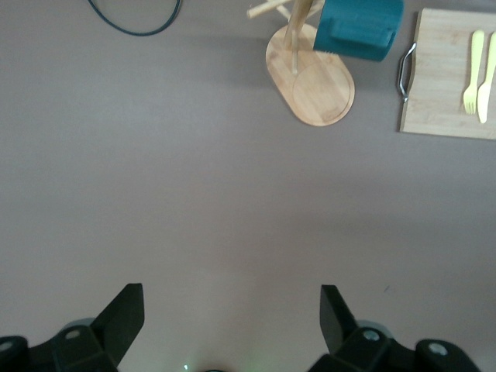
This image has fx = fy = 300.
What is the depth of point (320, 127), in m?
0.640
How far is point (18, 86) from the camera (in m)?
0.635
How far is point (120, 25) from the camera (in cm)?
61.3
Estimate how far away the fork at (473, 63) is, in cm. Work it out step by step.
Actual size ≈ 15.6 cm
Endpoints: (468, 113), (477, 30)
Size in the image = √((477 - 468)² + (113 - 30)²) = 83 px
Depth = focal length × actual size / size in the image = 300 × 15.6 / 83 = 56.4 cm
